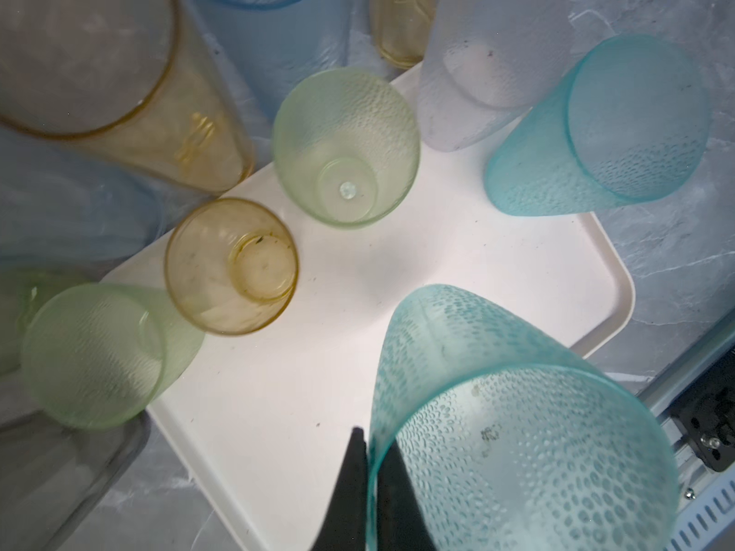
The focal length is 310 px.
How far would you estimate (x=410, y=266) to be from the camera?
0.262 metres

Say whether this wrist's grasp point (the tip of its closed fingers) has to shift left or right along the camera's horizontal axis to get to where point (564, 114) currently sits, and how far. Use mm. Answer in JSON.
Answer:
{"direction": "right", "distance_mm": 96}

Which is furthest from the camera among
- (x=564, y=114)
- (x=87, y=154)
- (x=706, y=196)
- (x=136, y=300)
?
(x=706, y=196)

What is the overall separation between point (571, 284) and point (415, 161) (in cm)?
20.0

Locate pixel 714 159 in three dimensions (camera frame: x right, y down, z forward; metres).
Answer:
(0.325, -0.102, 0.282)

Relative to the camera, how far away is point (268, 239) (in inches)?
9.80

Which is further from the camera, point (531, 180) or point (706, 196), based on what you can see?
point (706, 196)

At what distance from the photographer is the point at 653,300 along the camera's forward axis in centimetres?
28.0

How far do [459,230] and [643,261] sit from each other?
0.581 feet

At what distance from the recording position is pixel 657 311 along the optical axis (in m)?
0.281

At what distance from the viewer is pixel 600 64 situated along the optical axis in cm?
15.5

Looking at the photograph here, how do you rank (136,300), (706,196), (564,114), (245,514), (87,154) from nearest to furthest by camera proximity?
(87,154)
(564,114)
(136,300)
(245,514)
(706,196)

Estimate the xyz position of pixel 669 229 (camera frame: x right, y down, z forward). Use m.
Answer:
(0.279, -0.040, 0.280)

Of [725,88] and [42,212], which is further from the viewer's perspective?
[725,88]

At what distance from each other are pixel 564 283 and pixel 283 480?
28.7cm

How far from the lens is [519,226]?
267 millimetres

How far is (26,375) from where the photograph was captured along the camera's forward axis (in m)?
0.169

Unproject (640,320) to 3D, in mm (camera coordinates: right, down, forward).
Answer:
(250, 38, 280)

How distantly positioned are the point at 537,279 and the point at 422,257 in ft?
0.342

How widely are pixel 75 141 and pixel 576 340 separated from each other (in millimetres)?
347

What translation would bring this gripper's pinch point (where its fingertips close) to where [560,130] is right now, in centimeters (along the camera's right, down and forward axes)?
(9.6, -11.7, 5.7)

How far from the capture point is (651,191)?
156mm

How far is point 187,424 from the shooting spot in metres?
0.252

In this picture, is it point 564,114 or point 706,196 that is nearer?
point 564,114

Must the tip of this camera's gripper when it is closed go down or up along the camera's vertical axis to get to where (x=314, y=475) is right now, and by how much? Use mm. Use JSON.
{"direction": "down", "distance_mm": 106}

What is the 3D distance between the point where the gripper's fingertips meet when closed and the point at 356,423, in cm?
17.9

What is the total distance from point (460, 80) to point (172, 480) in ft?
1.112
